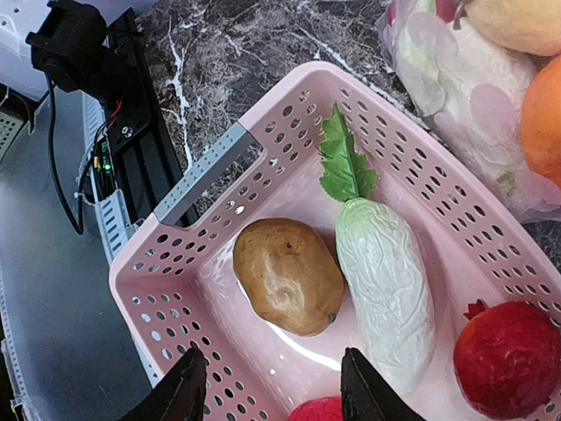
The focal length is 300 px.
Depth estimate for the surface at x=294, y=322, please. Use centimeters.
17.3cm.
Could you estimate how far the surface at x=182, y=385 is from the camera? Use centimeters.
6.9cm.
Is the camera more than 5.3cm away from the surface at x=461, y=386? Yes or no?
Yes.
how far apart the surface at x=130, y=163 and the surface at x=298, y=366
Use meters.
0.272m.
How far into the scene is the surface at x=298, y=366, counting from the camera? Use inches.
8.2in.
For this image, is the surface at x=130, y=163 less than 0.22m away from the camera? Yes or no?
No.
